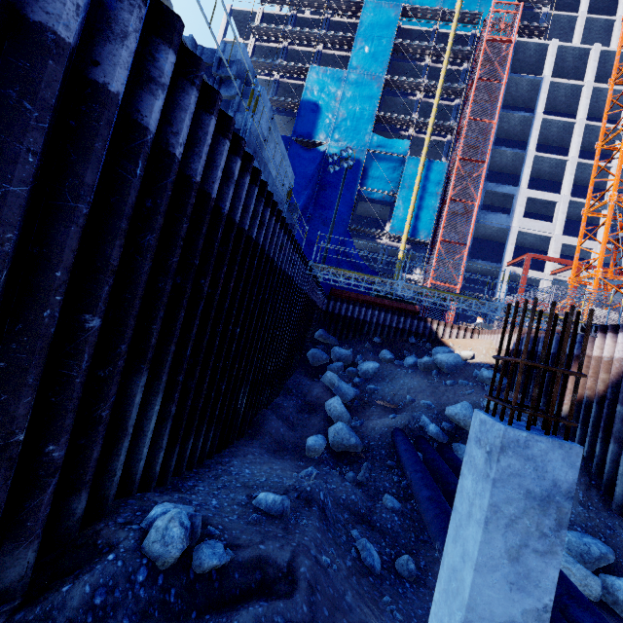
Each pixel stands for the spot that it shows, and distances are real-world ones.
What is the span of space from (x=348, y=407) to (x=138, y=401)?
13196mm

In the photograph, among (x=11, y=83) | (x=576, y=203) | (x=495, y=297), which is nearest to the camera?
(x=11, y=83)

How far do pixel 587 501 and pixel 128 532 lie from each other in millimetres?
13389

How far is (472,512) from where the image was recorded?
107 inches

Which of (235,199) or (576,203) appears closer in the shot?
(235,199)

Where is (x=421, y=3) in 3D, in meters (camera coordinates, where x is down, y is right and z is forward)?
(-35.82, 12.73, 36.22)

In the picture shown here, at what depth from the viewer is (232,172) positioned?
202 inches

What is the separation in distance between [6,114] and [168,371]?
336cm

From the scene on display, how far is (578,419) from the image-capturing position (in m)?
12.2

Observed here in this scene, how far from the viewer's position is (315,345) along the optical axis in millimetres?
22297

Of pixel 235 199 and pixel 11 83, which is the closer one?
pixel 11 83

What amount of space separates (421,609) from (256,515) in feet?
13.2

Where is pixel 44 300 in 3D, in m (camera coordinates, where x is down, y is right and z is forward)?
(-0.09, -2.18, 2.55)

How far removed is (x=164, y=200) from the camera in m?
3.63

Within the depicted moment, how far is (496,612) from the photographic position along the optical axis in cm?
245

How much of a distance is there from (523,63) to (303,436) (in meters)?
46.6

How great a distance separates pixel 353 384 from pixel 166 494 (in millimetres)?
14296

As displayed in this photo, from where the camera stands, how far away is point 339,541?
6070 mm

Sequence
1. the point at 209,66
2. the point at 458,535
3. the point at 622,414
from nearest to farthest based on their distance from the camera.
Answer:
the point at 458,535
the point at 209,66
the point at 622,414

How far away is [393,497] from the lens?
353 inches

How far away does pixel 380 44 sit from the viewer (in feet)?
106

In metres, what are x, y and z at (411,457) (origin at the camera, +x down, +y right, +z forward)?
(4.66, 3.20, 9.98)

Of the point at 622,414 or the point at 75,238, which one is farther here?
the point at 622,414
